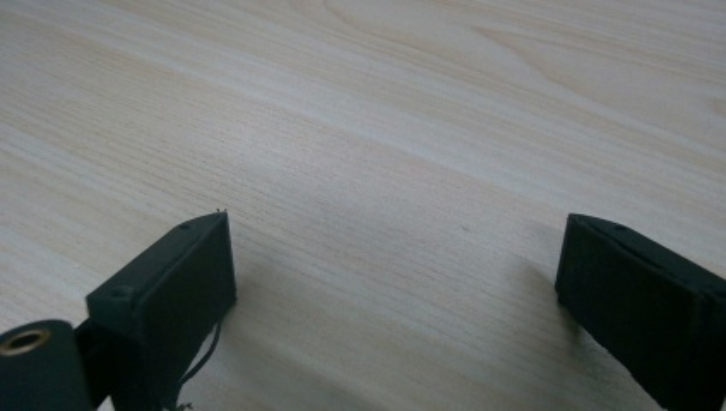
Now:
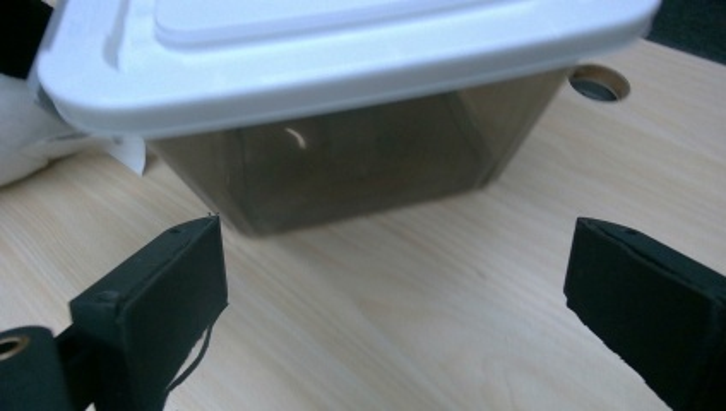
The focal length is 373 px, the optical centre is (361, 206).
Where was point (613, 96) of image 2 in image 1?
out of view
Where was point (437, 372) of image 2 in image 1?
[238, 0]
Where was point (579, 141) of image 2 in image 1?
out of view
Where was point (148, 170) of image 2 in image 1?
out of view
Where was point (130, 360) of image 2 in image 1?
on the gripper
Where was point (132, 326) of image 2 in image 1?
on the gripper
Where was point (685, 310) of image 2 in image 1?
on the gripper
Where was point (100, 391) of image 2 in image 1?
on the gripper
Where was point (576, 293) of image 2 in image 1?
on the gripper
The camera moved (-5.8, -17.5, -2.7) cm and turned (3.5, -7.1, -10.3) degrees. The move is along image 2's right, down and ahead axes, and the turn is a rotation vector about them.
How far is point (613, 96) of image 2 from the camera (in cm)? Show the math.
Match in image 1: out of view, so can't triangulate
Depth by eye ≈ 31.9 cm
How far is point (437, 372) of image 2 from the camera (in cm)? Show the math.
Match in image 1: (238, 0)
Lens distortion: small
With the camera's turn undone = (238, 0) rotated by (-3.5, 7.1, 10.3) degrees = (324, 20)
Disparity in y = 20 - 372 = -352 px
Pixels from centre = 20 - 206 = -186 px
Depth = (focal length * move down - pixels from centre * move ahead) / disparity = (373 * (-17.5) - (-186) * (-2.7)) / (-352) = (-6527.5 - 502.2) / (-352) = -7029.7 / (-352) = 20.0 cm
